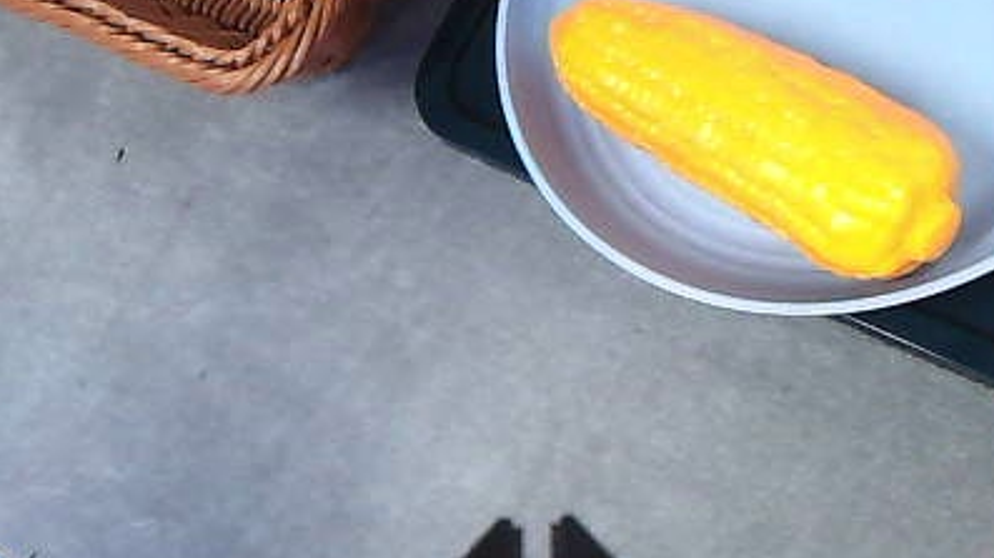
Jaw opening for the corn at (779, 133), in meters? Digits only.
0.04
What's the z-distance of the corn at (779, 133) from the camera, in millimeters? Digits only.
293
